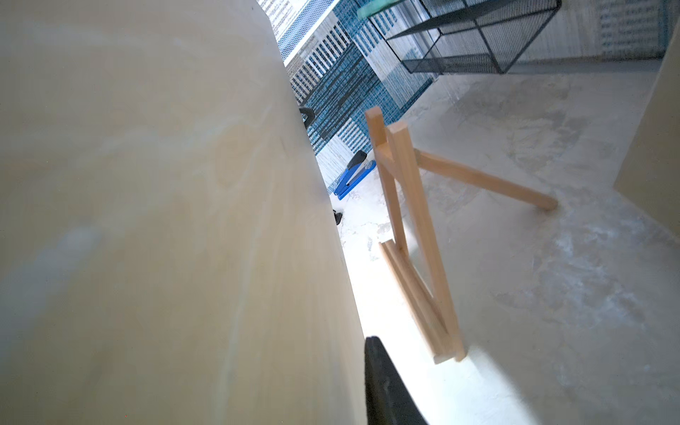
Checking pixel (512, 225) against pixel (469, 77), the farther from the camera turns out to be pixel (469, 77).
Checking pixel (386, 93) against pixel (475, 410), the farther from the camera turns out to be pixel (386, 93).
Along the camera's viewing axis, pixel (429, 351) is thirty centimetres out.
Straight-line distance, pixel (567, 260) to pixel (386, 93): sixty-seven centimetres.
The real-world distance between pixel (512, 225) and pixel (475, 410) is approximately twenty-two centimetres.
